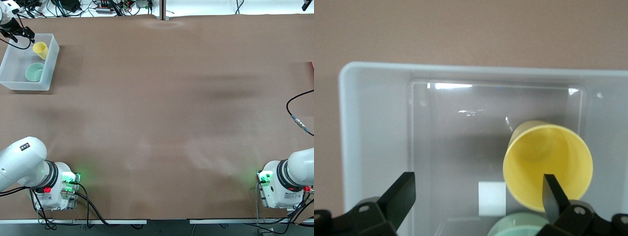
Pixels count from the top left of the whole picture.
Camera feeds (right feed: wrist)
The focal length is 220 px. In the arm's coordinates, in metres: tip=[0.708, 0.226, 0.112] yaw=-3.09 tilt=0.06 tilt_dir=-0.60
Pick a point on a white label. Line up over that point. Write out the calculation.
White label: at (491, 197)
Spot straight below the gripper: (489, 148)
Gap right in the image ≈ 0.001 m
Gap up in the image ≈ -0.066 m
Image right, in the arm's axes = (cos(yaw), sin(yaw)) = (cos(-3.09), sin(-3.09)) = (-0.999, -0.052)
Image up, in the arm's axes = (-sin(yaw), cos(yaw)) = (0.052, -0.999)
Move = gap right × image right + gap up × image up = 0.001 × (-0.999, -0.052) + (-0.066) × (0.052, -0.999) = (-0.004, 0.066) m
New position = tip + move = (0.708, 0.226) + (-0.004, 0.066) = (0.704, 0.292) m
Distance to move = √((-0.004)² + 0.066²) = 0.066 m
Lined up before moving (within 0.02 m)? 0.066 ≥ 0.02, so no
